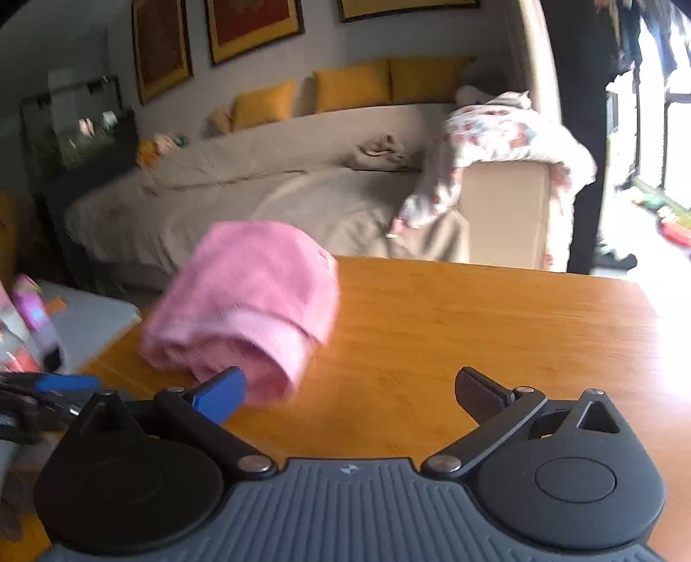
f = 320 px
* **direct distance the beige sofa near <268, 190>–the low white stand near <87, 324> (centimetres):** 77
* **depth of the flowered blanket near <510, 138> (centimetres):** 57
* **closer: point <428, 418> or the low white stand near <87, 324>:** point <428, 418>
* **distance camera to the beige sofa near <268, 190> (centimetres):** 111
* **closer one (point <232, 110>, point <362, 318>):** point <362, 318>
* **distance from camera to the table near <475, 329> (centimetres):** 26
